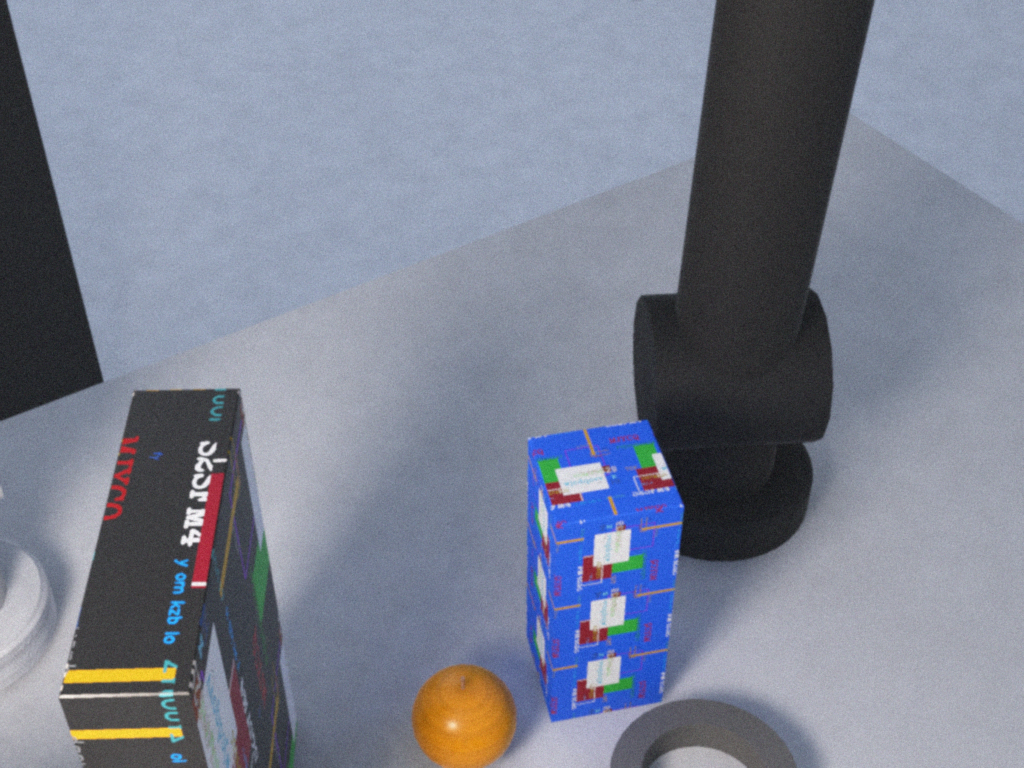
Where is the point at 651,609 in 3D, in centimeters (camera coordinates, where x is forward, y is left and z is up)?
(85.9, -8.3, -13.4)

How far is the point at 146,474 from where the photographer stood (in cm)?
67.7

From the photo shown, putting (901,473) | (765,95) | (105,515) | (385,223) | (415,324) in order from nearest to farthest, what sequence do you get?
1. (105,515)
2. (765,95)
3. (901,473)
4. (415,324)
5. (385,223)

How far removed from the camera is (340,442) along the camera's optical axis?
3.623ft

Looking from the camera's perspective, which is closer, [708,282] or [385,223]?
[708,282]

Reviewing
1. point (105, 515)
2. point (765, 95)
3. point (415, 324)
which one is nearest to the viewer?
point (105, 515)

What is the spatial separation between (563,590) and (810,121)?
29.6 centimetres

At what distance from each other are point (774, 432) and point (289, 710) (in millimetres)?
360

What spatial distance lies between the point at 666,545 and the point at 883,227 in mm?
598

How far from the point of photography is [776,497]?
3.321ft

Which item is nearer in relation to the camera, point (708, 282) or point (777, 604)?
point (708, 282)

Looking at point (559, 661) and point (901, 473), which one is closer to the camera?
point (559, 661)

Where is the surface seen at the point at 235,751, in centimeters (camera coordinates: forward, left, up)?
(68.7, 13.2, -17.5)

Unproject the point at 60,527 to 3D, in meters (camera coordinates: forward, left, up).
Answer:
(1.039, 0.326, -0.103)

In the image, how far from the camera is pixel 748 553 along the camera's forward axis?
1.006 metres

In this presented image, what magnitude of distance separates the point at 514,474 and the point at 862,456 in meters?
0.264

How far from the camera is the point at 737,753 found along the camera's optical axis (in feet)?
2.919

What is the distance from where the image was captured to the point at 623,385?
115.3cm

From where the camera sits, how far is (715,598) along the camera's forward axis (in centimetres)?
98.9

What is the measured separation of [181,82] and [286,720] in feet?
8.681

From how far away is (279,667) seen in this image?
0.839 meters

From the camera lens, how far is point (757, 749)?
871 mm

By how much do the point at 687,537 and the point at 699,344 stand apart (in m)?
0.153
